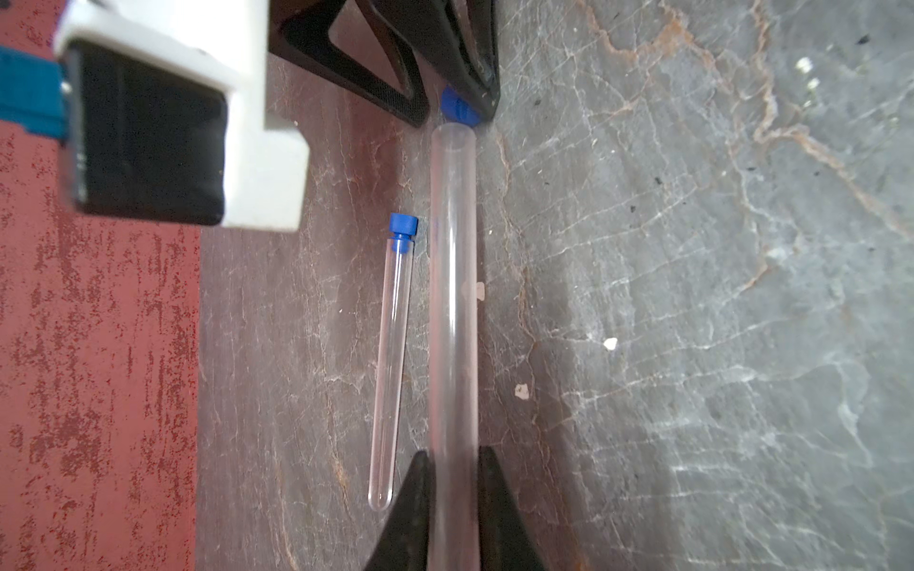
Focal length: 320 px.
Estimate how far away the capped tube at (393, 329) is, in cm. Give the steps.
Actual size ≈ 16.6 cm
Endpoints: (376, 510), (404, 214)
Size in pixels = √((404 − 376)² + (510 − 214)²) = 297 px
Distance = focal length × actual size ÷ size in pixels = 320 × 16.6 ÷ 297 = 17.9 cm
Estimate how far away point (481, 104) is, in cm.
14.6
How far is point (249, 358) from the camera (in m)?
0.336
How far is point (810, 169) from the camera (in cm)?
9.2
